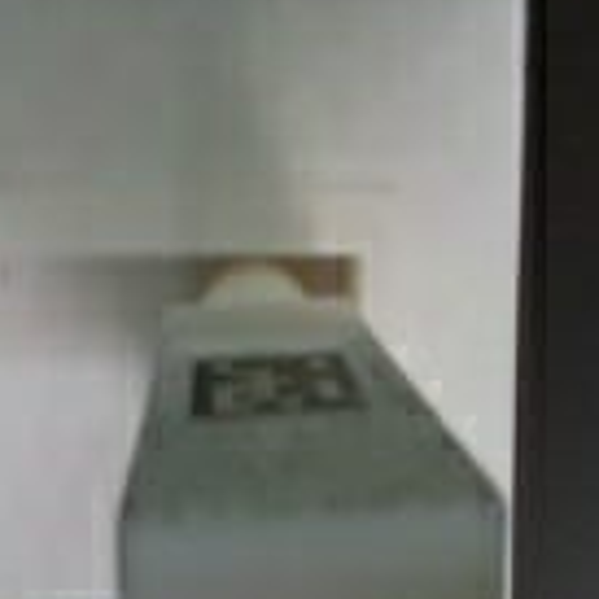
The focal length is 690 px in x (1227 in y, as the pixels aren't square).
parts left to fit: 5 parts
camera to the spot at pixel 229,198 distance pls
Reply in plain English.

The range from the camera to the spot at pixel 229,198 is 12.0 cm.

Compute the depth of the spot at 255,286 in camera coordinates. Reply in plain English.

From where the picture was taken, the spot at 255,286 is about 12.4 cm away.

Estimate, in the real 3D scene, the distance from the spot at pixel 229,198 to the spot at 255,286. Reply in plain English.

Measured in 3D, the distance from the spot at pixel 229,198 to the spot at 255,286 is 1.0 cm.

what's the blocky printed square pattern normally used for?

it's normally used as a marker so a camera can identify or track the thing it's on.

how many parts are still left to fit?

there are 5 parts left to fit.

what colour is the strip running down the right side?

it's black.

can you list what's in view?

there's a block with a printed marker on top, a rounded piece behind it, a pale surface and a strip along one side.

